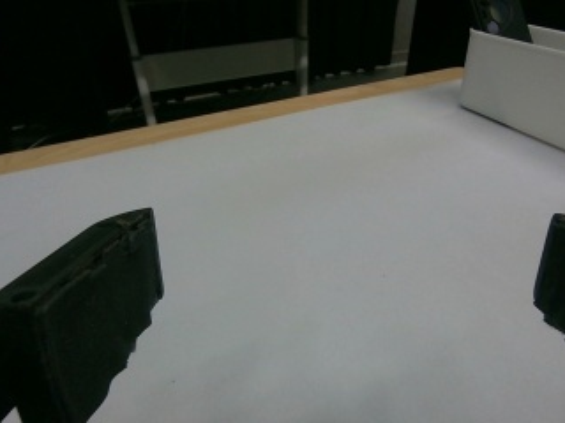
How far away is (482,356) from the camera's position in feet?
0.66

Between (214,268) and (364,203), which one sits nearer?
(214,268)

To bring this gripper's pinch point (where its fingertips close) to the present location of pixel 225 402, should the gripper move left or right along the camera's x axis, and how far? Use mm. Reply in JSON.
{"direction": "left", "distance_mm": 46}

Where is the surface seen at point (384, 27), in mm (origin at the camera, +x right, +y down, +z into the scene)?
(671, -1216, 2473)

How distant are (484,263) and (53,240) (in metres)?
0.31

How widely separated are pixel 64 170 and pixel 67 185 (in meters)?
0.03

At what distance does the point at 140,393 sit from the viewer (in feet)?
0.64

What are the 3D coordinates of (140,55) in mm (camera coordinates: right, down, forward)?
(-566, -627, 1581)

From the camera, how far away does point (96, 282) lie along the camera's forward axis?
6.9 centimetres

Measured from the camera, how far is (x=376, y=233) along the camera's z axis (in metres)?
0.29

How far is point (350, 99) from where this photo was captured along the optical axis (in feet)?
1.85

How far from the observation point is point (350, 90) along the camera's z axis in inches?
23.66

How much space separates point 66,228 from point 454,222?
300 mm

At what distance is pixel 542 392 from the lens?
0.600ft

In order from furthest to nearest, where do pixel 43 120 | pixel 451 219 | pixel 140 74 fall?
pixel 43 120
pixel 140 74
pixel 451 219

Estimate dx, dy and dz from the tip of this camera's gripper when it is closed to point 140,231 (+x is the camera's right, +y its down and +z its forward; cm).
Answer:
(-4.8, -0.3, -3.0)

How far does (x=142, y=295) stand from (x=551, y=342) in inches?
8.92

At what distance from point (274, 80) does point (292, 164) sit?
1.92 metres

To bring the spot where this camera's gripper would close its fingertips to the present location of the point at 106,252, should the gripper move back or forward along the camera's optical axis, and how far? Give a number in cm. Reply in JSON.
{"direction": "back", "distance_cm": 4.0}

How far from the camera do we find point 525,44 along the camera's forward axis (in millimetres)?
384

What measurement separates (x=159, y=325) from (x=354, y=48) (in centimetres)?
256.2

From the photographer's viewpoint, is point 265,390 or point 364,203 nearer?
point 265,390

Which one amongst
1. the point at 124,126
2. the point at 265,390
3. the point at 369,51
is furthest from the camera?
the point at 369,51

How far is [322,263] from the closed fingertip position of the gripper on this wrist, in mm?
154

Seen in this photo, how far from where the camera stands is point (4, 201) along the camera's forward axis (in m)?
0.33

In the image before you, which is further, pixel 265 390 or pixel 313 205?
pixel 313 205

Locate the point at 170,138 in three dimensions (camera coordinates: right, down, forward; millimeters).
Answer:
(-134, -88, 473)
